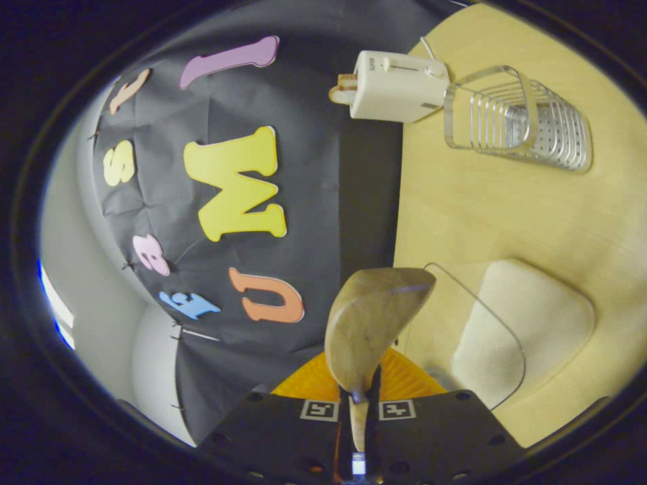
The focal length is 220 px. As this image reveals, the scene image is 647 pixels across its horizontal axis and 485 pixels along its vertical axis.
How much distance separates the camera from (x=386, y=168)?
22.37 inches

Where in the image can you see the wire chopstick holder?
(516, 118)

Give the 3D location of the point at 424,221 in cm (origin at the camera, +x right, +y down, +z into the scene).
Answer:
(22.6, -5.9, 46.4)

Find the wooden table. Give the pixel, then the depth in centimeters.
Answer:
(499, 215), 22.8 centimeters

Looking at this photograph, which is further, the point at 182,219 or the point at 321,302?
the point at 321,302

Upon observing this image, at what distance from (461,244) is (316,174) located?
0.406m

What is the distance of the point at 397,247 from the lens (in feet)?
2.205

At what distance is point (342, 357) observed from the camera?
0.265ft

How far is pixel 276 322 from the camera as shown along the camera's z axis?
842 mm

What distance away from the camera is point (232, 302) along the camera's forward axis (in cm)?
78.7

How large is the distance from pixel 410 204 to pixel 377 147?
19.6 centimetres

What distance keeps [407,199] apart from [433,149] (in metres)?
0.198

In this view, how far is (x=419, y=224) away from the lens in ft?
1.633

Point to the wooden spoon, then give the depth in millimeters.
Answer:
[371, 323], 79 millimeters

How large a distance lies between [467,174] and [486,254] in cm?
15.1

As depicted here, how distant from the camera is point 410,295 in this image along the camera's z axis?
0.080 m

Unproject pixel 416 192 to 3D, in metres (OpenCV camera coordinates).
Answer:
(0.222, -0.142, 0.497)

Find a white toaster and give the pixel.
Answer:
(395, 84)

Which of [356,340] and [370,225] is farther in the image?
[370,225]

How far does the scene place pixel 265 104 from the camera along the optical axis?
45.9 cm

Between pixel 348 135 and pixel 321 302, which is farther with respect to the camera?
pixel 321 302
